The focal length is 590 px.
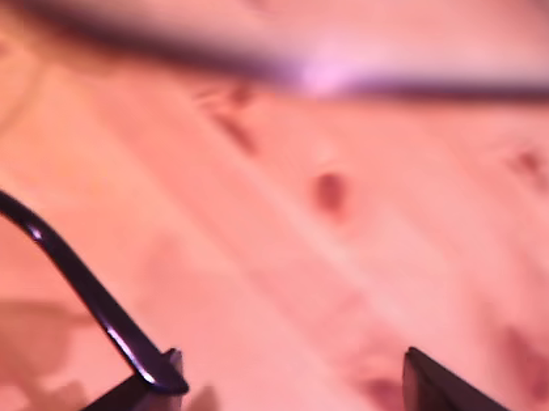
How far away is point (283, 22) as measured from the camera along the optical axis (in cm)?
36.7

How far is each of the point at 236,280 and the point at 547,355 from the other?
174 millimetres

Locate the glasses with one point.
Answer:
(62,257)

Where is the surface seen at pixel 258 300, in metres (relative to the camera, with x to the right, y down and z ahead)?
(-0.007, 0.043, 0.264)

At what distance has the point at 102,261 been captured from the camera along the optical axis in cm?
24.7

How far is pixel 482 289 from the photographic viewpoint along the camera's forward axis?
316 mm

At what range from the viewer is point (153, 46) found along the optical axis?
0.32 metres

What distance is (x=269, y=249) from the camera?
28.0 cm

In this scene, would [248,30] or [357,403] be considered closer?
[357,403]

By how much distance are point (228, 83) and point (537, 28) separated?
0.933 feet

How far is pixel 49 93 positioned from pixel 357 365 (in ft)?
0.62

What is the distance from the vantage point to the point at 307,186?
308mm

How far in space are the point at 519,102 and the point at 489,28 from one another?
7.0 centimetres

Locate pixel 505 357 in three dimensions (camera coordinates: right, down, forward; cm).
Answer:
(11.8, 7.8, 29.8)

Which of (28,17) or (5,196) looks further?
(28,17)

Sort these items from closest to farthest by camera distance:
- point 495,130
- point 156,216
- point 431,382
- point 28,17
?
1. point 431,382
2. point 156,216
3. point 28,17
4. point 495,130

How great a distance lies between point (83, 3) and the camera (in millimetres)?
316

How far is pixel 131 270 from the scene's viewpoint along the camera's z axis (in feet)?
0.82
